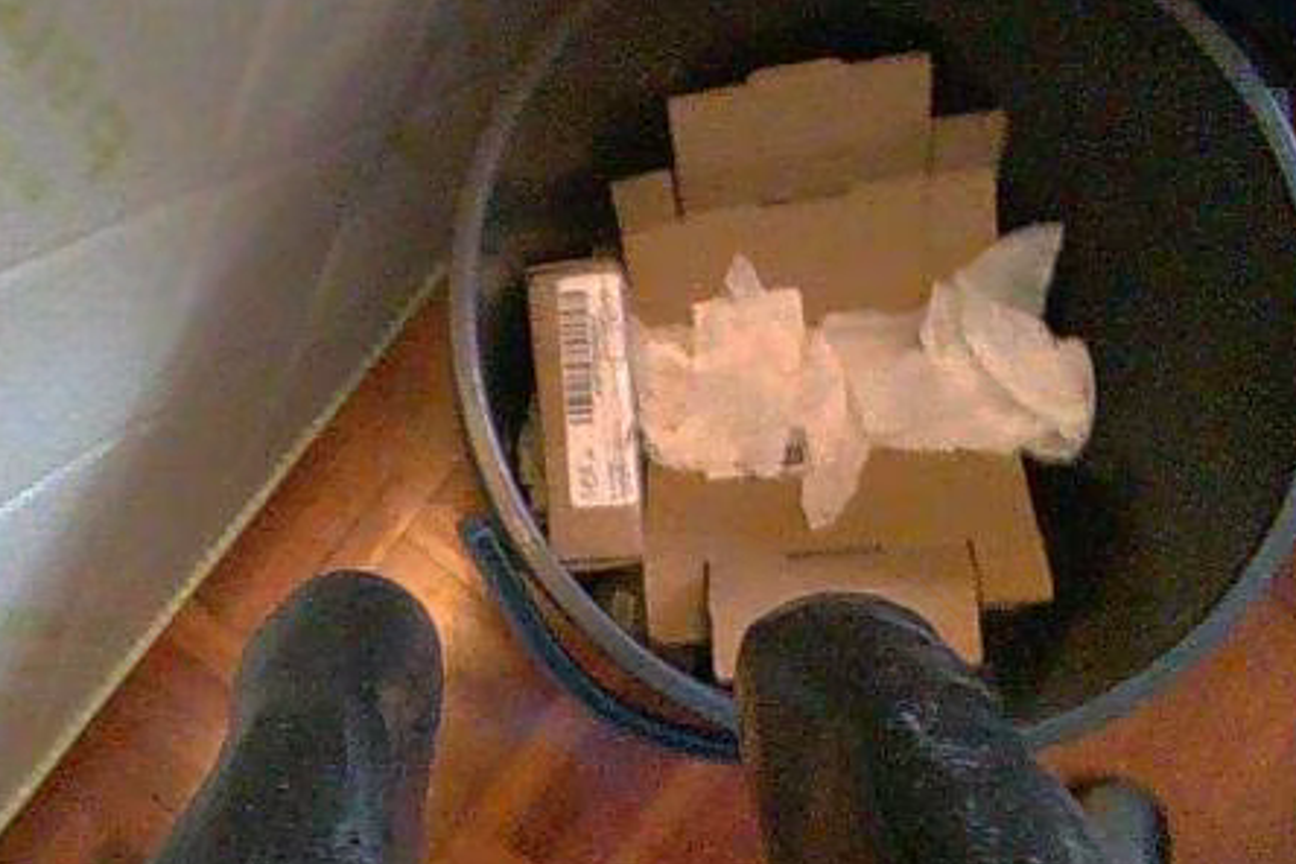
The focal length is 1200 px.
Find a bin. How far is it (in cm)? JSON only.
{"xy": [1259, 255], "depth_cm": 41.3}
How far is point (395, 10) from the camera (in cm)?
40.3
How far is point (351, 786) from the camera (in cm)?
7.0
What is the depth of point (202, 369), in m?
0.466
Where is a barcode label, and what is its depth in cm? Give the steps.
Position in the image: (588, 404)
Edge pixels: (586, 276), (606, 506)
Size in pixels = √((606 - 586)² + (506 - 276)²) = 231 px
Real size ≈ 9.7 cm
Distance from the camera = focal length · real size / size in pixels = 1200 · 9.7 / 231 = 50.4 cm
